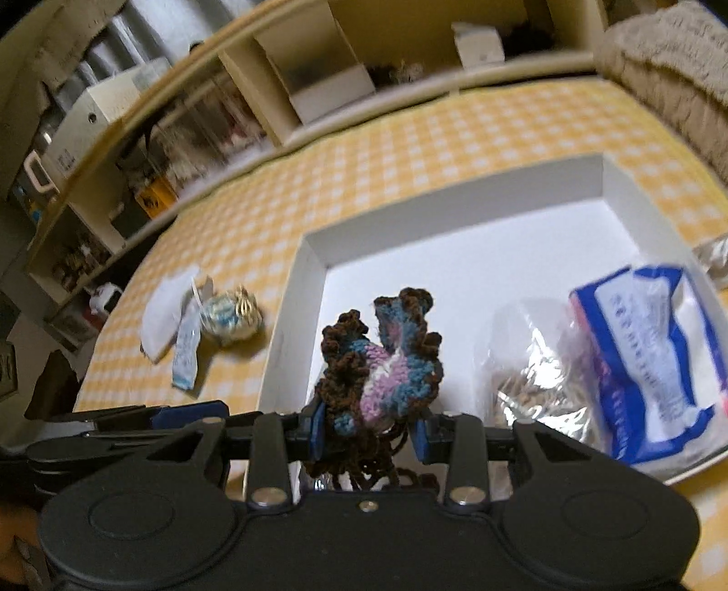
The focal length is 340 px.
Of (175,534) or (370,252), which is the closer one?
(175,534)

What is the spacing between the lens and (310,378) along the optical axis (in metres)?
0.291

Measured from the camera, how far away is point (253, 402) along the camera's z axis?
30.6 centimetres

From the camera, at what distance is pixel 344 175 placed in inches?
18.64

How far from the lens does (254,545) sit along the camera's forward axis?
4.2cm

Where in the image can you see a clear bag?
[532,382]

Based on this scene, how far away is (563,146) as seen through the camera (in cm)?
32.7

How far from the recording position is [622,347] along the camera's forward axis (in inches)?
5.61

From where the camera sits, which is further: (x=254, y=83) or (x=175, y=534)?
(x=254, y=83)

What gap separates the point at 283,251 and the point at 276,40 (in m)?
0.497

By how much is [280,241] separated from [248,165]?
342 millimetres

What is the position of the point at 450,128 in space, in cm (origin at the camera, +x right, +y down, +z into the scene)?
(11.7, -27.8, 43.8)

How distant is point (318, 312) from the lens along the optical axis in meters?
0.333

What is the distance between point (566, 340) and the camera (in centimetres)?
17.9

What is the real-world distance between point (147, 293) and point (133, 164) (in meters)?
0.456

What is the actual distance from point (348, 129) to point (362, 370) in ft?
1.933

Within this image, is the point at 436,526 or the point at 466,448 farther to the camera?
the point at 466,448

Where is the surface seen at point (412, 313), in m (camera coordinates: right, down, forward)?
(0.015, -0.001, 0.127)
